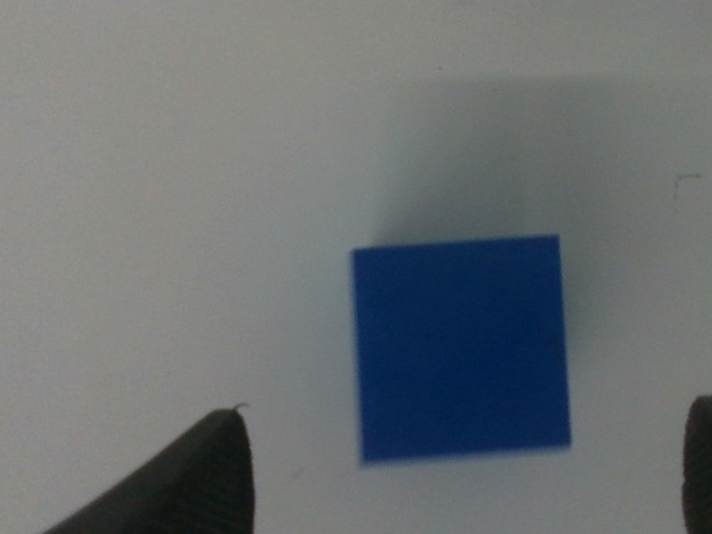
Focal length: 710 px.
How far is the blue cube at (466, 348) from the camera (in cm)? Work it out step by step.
Actual size ≈ 5.0 cm
Edges: (356, 354), (564, 343)
Apparent size = √((564 − 356)² + (354 − 343)²) = 208 px
Distance = focal length × actual size ÷ apparent size = 710 × 5.0 ÷ 208 = 17.1 cm
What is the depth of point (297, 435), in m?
0.217
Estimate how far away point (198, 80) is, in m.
0.215
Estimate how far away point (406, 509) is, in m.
0.218
